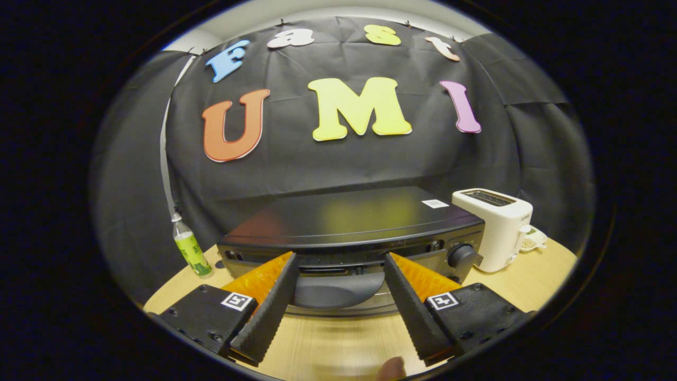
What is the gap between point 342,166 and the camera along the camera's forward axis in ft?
1.741

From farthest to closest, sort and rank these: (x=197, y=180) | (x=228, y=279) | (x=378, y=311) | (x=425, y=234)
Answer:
(x=197, y=180) > (x=228, y=279) > (x=378, y=311) > (x=425, y=234)

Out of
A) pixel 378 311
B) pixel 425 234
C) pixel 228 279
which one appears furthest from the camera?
pixel 228 279

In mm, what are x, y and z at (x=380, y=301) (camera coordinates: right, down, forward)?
(47, 152, 181)

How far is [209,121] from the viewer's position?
1.577 feet

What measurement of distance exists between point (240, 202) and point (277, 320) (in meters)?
0.552

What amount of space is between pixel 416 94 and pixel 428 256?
69.5cm

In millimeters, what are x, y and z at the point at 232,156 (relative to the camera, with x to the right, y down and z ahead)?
(-388, -164, 506)

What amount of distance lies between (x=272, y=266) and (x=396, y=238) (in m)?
0.114

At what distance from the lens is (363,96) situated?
0.530 metres

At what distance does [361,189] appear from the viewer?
532 mm

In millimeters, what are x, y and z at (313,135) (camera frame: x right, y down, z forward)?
(-97, -232, 523)

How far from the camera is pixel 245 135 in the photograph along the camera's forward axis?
50.5 cm

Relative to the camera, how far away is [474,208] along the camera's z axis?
0.941 ft

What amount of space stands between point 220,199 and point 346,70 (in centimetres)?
75.9

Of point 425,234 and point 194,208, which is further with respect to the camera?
point 194,208

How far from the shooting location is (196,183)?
1.648 ft

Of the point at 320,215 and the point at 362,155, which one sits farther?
the point at 362,155

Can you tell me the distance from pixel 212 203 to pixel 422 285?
0.696m

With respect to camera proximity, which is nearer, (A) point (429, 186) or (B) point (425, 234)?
(B) point (425, 234)

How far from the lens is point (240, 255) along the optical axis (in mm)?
165

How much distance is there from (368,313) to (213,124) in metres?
0.822

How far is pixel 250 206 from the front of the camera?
20.70 inches
